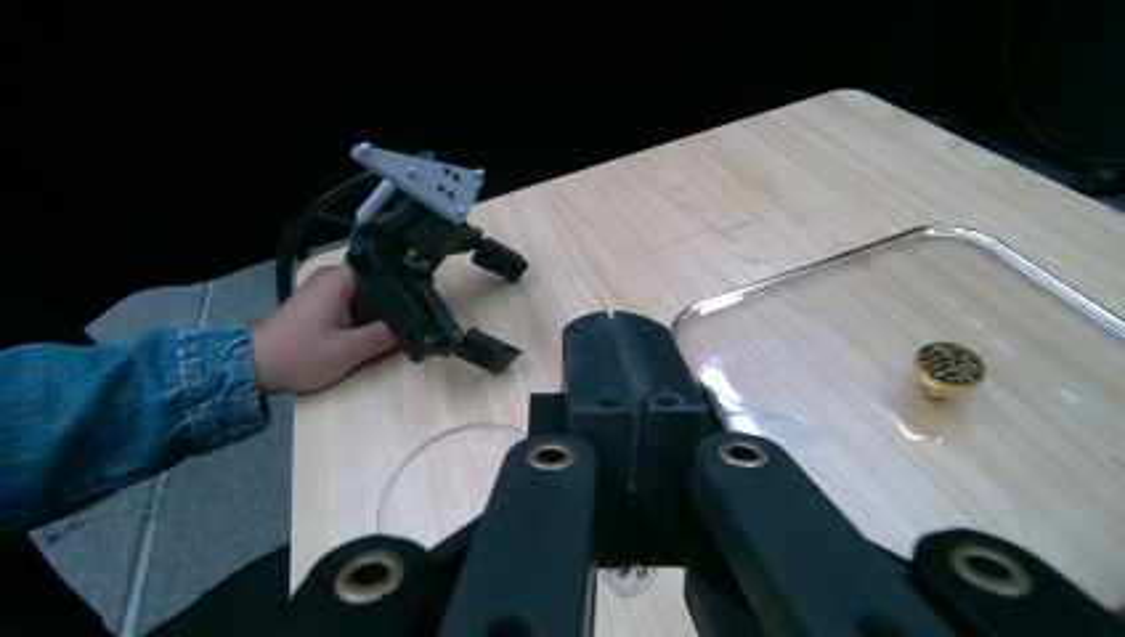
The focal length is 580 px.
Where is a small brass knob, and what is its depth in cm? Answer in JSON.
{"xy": [948, 364], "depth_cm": 30.9}
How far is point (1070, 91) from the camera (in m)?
1.303
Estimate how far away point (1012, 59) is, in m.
1.342
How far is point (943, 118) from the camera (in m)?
1.496
